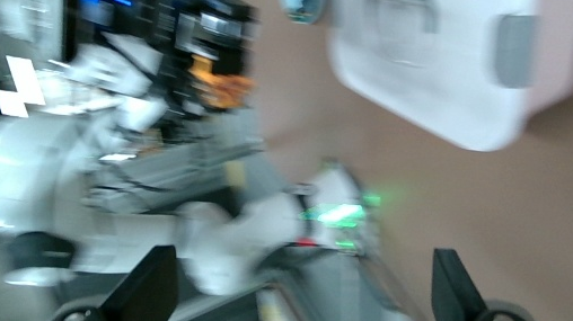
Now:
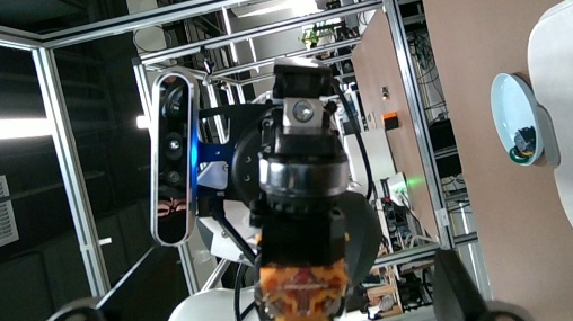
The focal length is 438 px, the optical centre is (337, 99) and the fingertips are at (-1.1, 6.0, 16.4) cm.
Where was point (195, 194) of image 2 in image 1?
[82, 25]
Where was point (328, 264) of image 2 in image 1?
[230, 74]
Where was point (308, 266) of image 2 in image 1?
[216, 75]
